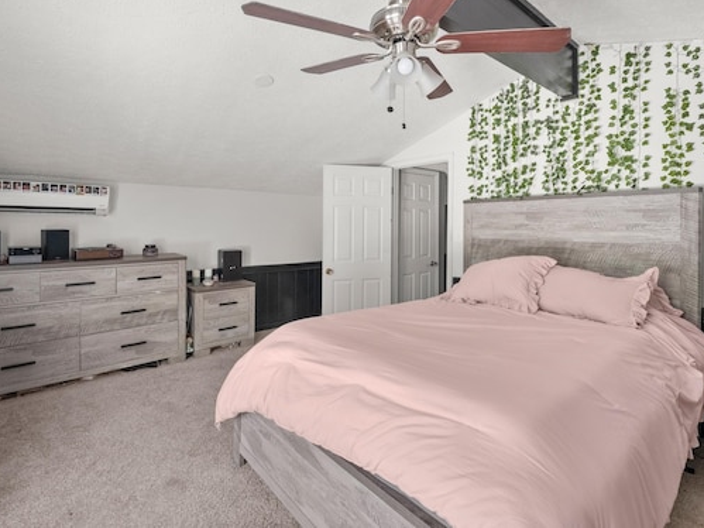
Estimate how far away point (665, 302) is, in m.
2.410
